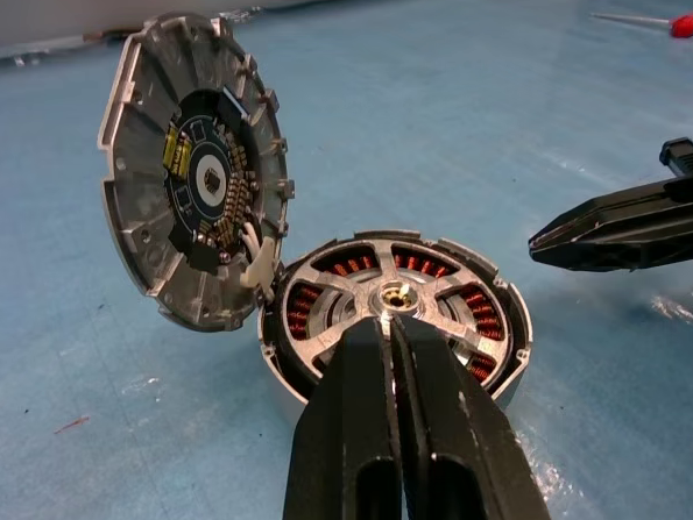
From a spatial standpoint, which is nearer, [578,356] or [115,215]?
[115,215]

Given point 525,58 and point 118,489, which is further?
point 525,58

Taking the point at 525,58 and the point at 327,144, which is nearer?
the point at 327,144

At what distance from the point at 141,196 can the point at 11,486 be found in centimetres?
11.4

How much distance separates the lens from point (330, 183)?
0.280 m

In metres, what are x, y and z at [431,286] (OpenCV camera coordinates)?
(0.029, 0.009, 0.159)

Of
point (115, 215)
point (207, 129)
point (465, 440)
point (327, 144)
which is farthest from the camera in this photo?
point (327, 144)

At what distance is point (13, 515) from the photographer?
0.453 ft

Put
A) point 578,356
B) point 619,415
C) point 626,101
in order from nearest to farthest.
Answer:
point 619,415
point 578,356
point 626,101

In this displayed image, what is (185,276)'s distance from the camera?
121mm

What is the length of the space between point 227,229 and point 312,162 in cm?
16.4

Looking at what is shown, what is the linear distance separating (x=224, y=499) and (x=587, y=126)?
13.59 inches

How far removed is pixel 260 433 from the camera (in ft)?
0.522

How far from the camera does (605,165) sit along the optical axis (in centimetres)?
29.9

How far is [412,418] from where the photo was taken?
68mm

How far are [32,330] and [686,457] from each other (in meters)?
0.257

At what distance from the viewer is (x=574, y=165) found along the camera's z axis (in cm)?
30.0

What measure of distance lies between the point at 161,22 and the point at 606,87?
0.404m

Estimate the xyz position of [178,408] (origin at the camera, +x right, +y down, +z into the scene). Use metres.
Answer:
(-0.062, 0.055, 0.167)

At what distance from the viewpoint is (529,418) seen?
0.161 m

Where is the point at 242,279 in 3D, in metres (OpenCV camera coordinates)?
(-0.034, 0.006, 0.148)

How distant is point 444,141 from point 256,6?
371 mm

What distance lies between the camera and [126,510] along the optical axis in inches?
5.49
